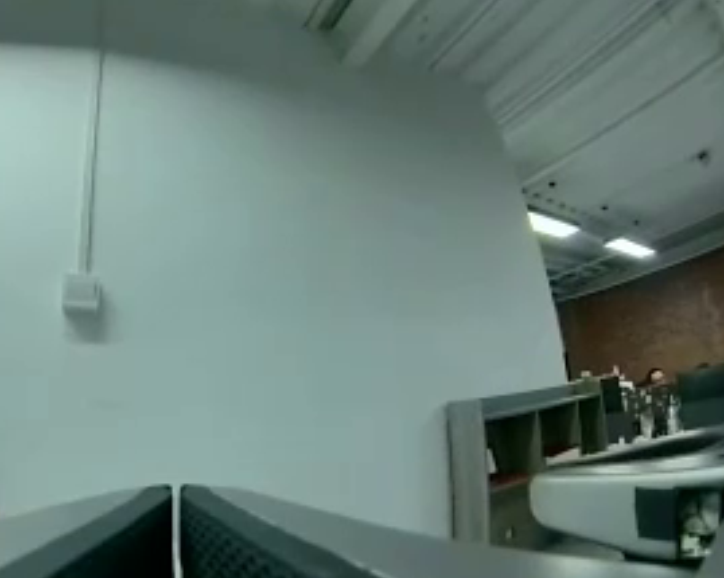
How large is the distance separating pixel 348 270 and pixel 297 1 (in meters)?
1.22

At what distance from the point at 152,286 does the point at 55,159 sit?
0.46 m

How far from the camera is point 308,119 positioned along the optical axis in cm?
145.3

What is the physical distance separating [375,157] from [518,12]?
1260 mm

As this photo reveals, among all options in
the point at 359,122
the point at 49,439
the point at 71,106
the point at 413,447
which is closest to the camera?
the point at 49,439

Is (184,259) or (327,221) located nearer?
(184,259)

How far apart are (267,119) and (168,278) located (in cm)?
70.2

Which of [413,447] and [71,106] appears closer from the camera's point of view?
[71,106]

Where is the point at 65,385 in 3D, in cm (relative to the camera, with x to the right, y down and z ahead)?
(-64.4, 23.2, 73.1)

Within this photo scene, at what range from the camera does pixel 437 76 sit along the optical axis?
7.122 feet

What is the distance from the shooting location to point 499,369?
5.562 feet

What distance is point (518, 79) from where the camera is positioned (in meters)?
2.49

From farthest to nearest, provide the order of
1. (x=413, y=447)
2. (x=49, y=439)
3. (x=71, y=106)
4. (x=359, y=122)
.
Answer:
(x=359, y=122) > (x=413, y=447) > (x=71, y=106) > (x=49, y=439)

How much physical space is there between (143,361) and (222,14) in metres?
1.40

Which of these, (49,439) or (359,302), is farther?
(359,302)

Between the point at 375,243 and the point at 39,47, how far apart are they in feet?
4.29

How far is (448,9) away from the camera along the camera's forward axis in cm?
187.6

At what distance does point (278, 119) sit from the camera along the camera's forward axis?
136.5cm

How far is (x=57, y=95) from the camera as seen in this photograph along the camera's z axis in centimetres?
88.8

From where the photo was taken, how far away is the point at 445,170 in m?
1.87

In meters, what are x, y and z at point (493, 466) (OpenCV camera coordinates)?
(0.507, 0.626, 1.516)

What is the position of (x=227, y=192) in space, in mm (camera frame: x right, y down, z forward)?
(-380, -293, 1147)

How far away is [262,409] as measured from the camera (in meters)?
1.03
